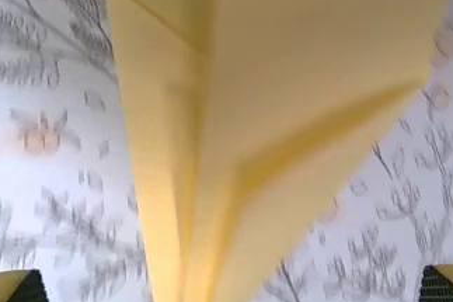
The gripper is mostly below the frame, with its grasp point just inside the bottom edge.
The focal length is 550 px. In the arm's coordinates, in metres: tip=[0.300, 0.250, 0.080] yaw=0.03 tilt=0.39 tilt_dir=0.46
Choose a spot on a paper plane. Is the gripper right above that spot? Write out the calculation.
Paper plane: pixel (293, 28)
Spot straight below the gripper: (146, 148)
Gap right in the picture ~ 0.044 m
Gap up in the picture ~ 0.031 m
Picture right, in the arm's axes = (cos(yaw), sin(yaw)) = (cos(0.03), sin(0.03)) = (1.000, 0.030)
Picture up, in the arm's axes = (-sin(yaw), cos(yaw)) = (-0.030, 1.000)
Move = gap right * picture right + gap up * picture up = 0.044 * (1.000, 0.030) + 0.031 * (-0.030, 1.000) = (0.043, 0.032) m
New position = tip + move = (0.300, 0.250) + (0.043, 0.032) = (0.343, 0.282) m
Length of the move = sqrt(0.043**2 + 0.032**2) = 0.054 m
Lined up (within 0.02 m)? 0.054 >= 0.02, so no
